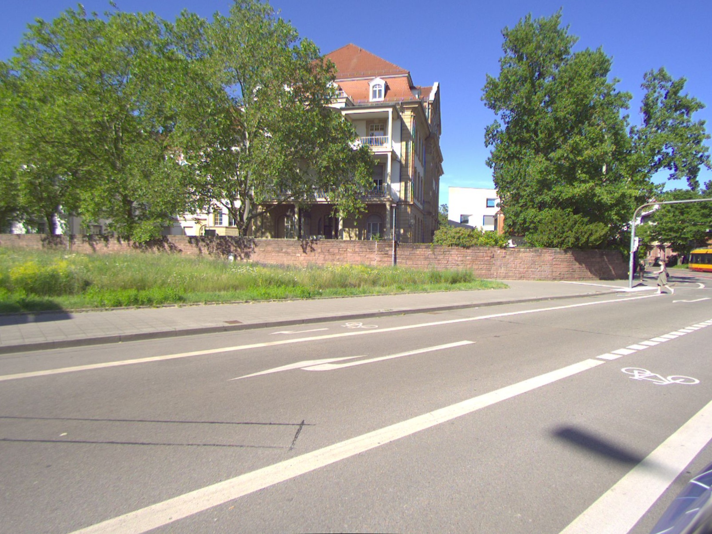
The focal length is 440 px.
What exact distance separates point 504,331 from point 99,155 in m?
36.7

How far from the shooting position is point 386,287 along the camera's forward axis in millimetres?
17211

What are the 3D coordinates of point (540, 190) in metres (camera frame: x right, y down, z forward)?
(15.48, -6.22, 37.31)

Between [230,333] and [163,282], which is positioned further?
[163,282]

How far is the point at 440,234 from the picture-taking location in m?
30.6

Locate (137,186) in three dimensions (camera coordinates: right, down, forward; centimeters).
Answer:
(-1384, -493, 2777)

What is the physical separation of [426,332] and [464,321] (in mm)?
2284

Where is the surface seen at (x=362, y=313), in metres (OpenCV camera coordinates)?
(0.17, 1.20, 11.84)

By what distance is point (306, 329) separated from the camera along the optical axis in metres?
9.53

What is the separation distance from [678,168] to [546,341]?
31.2 m

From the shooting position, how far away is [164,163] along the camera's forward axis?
91.6 feet

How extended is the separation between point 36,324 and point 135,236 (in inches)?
1049

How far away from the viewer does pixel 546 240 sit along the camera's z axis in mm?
32282

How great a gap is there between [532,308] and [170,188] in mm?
22422

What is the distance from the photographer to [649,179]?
33.1 metres

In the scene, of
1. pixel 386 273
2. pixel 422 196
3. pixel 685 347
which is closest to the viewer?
pixel 685 347

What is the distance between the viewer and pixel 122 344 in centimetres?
762

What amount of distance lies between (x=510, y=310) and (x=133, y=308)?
35.2 feet

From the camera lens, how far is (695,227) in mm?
79411

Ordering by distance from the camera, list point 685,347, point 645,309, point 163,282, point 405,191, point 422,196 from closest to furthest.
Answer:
point 685,347, point 163,282, point 645,309, point 405,191, point 422,196

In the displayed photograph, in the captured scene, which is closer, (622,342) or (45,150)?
(622,342)

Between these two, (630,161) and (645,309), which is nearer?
(645,309)

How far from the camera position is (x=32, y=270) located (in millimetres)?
10840
